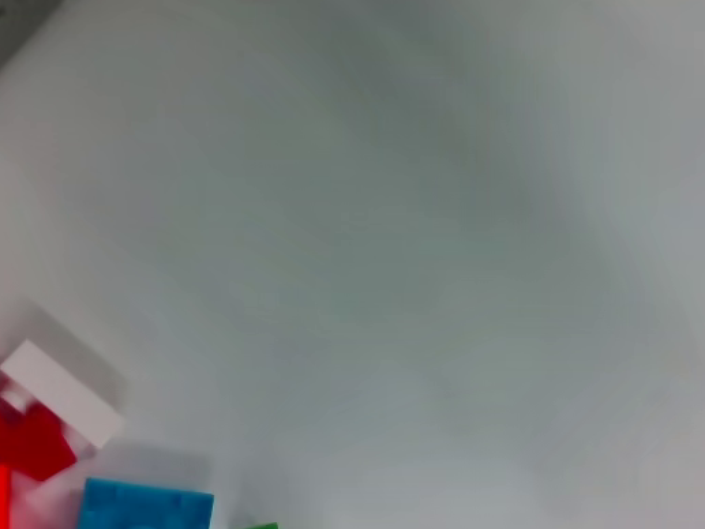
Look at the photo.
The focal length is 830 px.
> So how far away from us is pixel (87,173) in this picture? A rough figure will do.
0.23 meters.
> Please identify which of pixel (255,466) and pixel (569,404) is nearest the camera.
That's pixel (255,466).
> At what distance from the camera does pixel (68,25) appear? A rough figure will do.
Approximately 0.24 meters.
